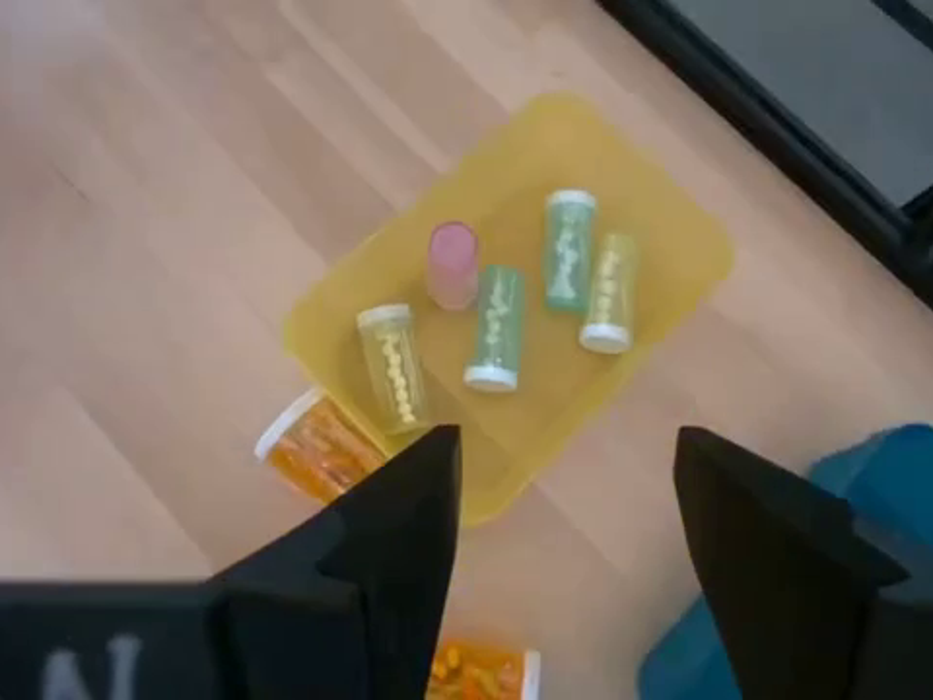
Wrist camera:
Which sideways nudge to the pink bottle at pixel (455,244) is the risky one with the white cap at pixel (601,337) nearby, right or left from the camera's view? right
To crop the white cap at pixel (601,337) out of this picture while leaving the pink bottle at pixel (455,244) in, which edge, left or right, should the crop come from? right
